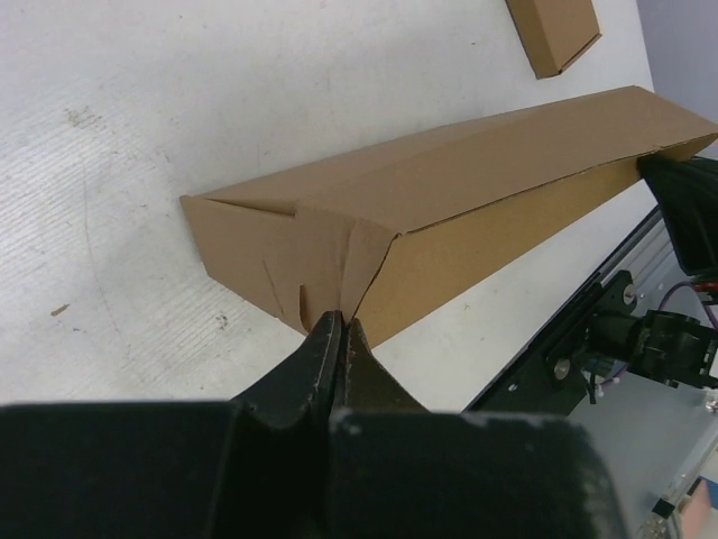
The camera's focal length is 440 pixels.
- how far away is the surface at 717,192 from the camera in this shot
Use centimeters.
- 24.9 cm or so.
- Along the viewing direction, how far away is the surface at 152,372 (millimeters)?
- The depth is 336 mm.
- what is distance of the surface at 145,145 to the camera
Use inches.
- Looks like 12.2 in.
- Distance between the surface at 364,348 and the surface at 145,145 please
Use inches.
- About 10.7 in apart.
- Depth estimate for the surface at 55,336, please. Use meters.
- Roughly 0.300 m from the viewpoint.
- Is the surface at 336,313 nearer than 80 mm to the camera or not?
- no
